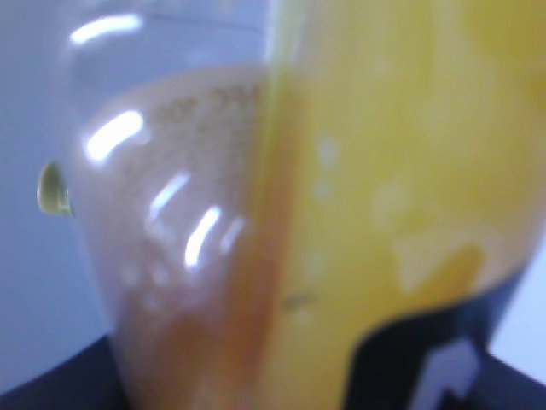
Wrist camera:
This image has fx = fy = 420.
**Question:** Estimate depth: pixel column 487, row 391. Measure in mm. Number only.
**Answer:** 66

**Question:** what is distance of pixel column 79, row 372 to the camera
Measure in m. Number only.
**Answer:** 0.071

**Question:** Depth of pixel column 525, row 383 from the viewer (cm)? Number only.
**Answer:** 6.9

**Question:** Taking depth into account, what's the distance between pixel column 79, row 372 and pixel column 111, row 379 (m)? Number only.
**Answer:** 0.007

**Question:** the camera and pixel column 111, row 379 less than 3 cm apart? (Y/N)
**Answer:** N

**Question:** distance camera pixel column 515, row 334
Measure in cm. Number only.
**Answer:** 19.8

